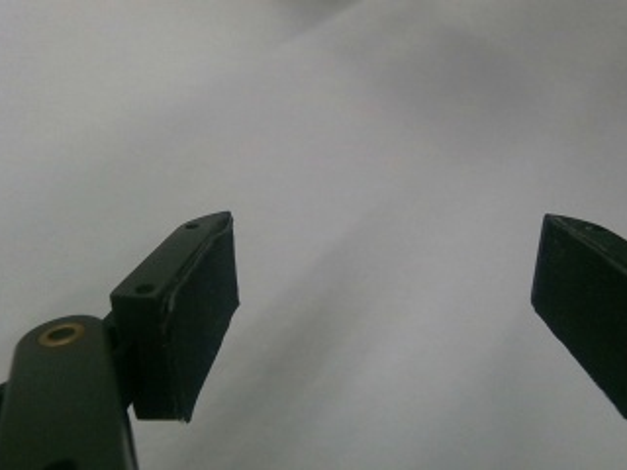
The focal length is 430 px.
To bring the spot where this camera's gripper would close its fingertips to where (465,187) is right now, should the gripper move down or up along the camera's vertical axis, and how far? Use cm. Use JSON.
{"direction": "up", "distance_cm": 2.5}

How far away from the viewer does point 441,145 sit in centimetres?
20.8

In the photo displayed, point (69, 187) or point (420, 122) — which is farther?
point (420, 122)

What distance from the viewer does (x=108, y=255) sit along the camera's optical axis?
6.33 inches

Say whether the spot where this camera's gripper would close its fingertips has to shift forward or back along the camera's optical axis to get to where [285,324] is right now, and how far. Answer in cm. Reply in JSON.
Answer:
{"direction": "forward", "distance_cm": 4.5}

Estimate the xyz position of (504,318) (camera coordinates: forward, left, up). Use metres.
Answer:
(0.167, -0.077, -0.034)

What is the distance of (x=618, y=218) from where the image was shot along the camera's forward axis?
0.200 meters

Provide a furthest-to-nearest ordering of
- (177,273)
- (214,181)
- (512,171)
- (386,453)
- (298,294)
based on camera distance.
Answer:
(512,171) → (214,181) → (298,294) → (386,453) → (177,273)

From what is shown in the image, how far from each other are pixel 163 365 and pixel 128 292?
13mm

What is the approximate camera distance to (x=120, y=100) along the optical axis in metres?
0.197

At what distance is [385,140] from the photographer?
0.205 meters

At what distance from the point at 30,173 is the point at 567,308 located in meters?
0.191

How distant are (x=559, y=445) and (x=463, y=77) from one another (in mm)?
188

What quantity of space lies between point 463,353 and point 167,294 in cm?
12.5

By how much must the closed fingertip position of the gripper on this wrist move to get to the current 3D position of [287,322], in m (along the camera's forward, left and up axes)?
(0.046, 0.027, -0.030)

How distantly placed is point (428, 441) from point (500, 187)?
122 mm

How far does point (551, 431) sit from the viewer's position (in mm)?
147

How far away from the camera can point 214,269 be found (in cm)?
8.7

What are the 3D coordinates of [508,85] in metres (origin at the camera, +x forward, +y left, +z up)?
(0.237, -0.113, 0.087)

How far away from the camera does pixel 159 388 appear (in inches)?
2.75

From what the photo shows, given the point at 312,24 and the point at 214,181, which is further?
the point at 312,24

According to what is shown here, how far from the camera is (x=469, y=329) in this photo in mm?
163

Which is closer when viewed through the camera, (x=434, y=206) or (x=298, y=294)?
(x=298, y=294)

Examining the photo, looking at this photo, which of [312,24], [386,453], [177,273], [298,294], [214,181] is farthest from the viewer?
[312,24]

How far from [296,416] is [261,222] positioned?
0.075 meters

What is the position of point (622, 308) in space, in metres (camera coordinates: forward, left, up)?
(0.071, -0.054, -0.013)

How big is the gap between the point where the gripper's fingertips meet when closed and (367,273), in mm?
61
